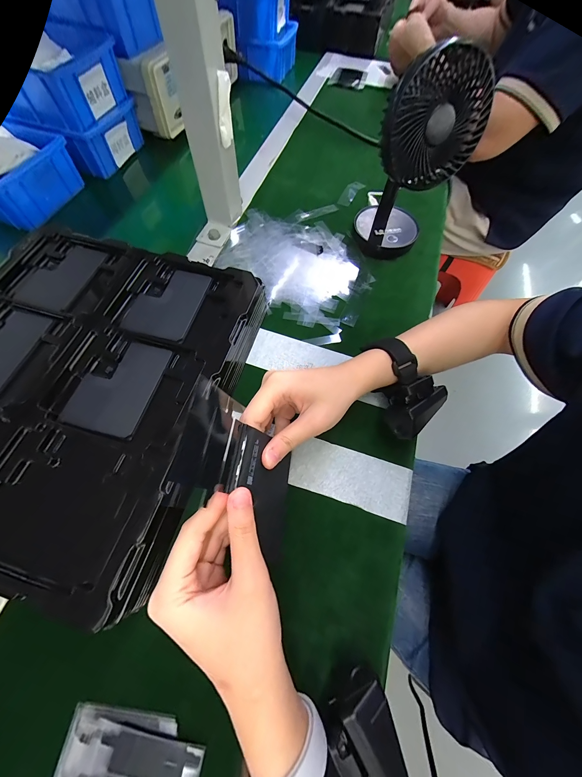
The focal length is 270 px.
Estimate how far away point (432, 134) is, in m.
0.280
